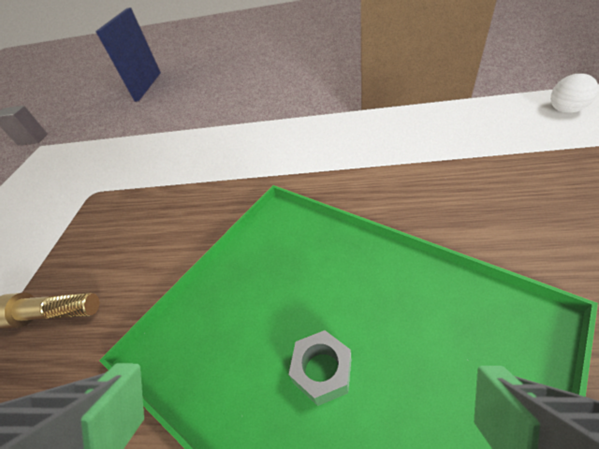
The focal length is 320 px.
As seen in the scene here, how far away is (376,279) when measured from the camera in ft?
0.90

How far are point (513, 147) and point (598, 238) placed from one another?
13.6cm

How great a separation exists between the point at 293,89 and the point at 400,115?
2.07 metres

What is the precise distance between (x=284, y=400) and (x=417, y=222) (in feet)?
0.65

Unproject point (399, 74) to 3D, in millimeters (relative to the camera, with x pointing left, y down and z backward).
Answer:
(-522, -786, -1681)

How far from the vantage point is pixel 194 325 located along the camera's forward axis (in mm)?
270

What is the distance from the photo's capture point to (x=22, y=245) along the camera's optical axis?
37.5 cm

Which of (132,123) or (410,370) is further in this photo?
(132,123)

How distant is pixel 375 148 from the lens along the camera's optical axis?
0.40 meters

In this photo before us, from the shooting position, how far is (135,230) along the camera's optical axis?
1.193 feet

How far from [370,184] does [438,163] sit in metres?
0.08

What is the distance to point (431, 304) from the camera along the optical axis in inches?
9.91

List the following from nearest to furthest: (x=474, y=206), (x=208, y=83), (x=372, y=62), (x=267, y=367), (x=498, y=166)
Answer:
(x=267, y=367) < (x=474, y=206) < (x=498, y=166) < (x=372, y=62) < (x=208, y=83)

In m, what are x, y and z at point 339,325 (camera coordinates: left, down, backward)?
(-0.031, 0.079, -0.251)

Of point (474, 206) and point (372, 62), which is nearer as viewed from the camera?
point (474, 206)

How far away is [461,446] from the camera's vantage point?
191 millimetres

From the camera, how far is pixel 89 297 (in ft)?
0.93
